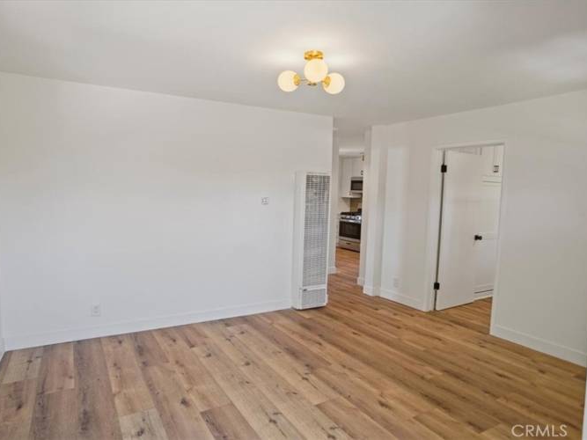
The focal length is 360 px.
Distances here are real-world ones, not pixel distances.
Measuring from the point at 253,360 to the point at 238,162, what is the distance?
2.14 m

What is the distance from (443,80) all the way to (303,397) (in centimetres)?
277

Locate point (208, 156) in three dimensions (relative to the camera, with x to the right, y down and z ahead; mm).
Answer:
(-941, -700, 3894)

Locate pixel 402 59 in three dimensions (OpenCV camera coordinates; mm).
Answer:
(775, -1147, 2608)

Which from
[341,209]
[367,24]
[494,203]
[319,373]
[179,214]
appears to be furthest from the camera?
[341,209]

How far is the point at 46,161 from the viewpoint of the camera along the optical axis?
3.12m

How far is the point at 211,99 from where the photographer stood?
3.78 m

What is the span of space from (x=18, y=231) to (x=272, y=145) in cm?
271

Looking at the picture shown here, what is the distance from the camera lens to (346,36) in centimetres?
224

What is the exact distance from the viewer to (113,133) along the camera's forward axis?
3.38 m

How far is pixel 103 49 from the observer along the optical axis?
246 centimetres

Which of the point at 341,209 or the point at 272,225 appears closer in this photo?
the point at 272,225

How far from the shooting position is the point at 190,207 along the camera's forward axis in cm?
383

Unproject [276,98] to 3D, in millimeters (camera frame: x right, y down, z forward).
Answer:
(-180, -1271, 3740)

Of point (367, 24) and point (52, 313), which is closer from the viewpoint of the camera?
point (367, 24)

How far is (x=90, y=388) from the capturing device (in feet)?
8.40

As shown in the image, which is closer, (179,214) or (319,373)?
(319,373)

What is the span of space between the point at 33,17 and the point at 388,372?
3.49 m

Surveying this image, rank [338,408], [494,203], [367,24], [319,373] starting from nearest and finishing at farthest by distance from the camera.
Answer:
1. [367,24]
2. [338,408]
3. [319,373]
4. [494,203]

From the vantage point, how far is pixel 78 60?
2.66 metres

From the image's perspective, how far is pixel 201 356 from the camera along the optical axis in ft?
10.3

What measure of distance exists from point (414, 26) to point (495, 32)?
1.63 feet

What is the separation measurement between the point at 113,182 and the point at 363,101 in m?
2.66
